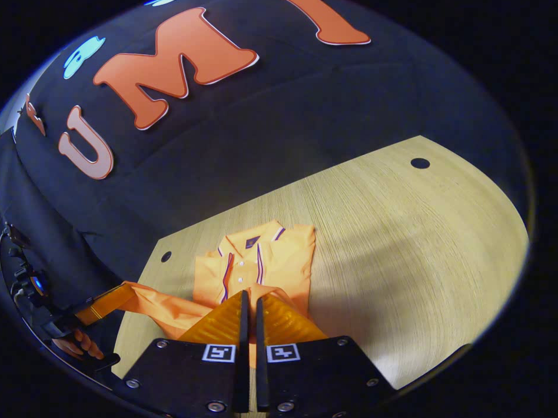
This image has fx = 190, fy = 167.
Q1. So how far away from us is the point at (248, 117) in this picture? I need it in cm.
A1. approximately 38.7 centimeters

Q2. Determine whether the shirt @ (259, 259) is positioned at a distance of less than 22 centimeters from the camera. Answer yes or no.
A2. no

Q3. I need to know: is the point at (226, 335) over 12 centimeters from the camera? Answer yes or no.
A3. no

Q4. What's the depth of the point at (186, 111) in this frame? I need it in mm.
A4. approximately 349 millimeters

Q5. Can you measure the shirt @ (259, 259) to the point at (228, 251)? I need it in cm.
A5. approximately 9.7 centimeters

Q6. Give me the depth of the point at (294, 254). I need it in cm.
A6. approximately 32.0 centimeters

